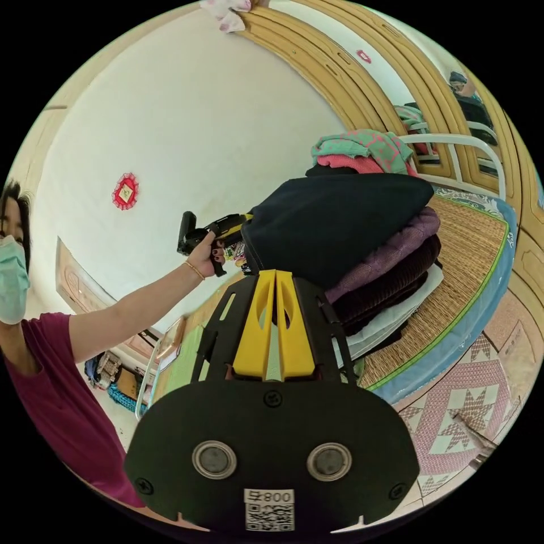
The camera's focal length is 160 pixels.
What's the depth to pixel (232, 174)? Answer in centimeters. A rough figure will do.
The depth is 116 cm.
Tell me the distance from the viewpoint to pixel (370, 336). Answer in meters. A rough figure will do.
Maybe 0.26 m.
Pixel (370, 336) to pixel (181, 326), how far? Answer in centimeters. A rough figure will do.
Looks like 211 cm.
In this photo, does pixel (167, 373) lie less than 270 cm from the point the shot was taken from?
yes
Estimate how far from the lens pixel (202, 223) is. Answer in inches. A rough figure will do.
The camera is 53 in from pixel (202, 223).
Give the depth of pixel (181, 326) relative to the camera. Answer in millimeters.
Maybe 1784 mm.
